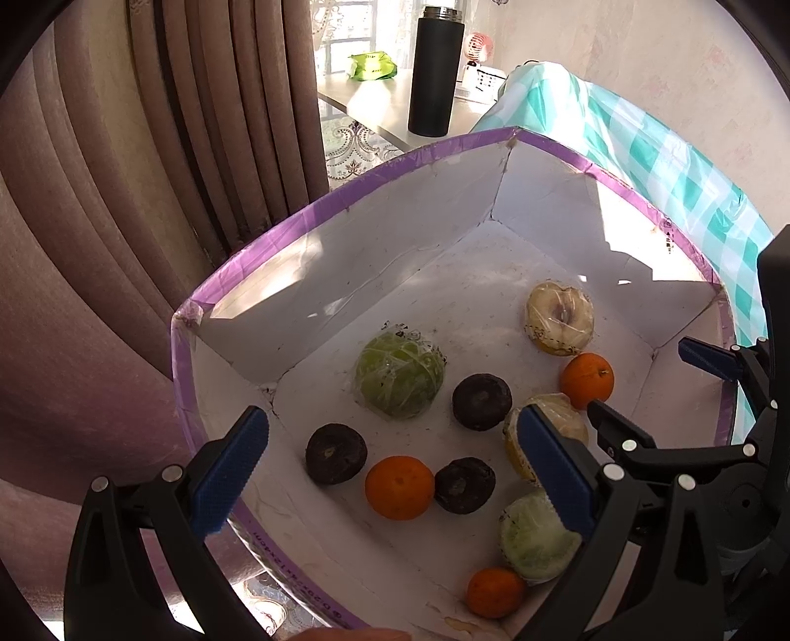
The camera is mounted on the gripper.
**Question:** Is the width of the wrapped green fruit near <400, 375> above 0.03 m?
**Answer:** Yes.

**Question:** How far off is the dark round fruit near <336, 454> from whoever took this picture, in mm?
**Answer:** Estimated at 175 mm.

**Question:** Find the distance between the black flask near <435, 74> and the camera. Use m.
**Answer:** Roughly 0.318 m from the viewpoint.

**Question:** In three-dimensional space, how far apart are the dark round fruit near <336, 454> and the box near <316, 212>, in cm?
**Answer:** Around 14.3 cm.

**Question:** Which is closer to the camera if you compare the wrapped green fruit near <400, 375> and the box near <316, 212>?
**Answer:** The box is in front.

